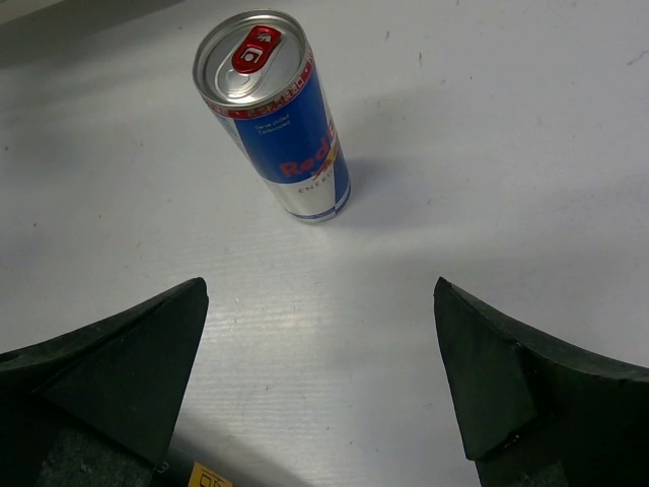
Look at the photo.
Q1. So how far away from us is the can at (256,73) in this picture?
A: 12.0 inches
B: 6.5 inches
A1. B

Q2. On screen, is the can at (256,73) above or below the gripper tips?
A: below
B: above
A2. B

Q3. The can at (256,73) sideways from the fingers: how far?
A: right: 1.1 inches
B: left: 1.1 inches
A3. B

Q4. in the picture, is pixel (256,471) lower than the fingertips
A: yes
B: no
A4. A

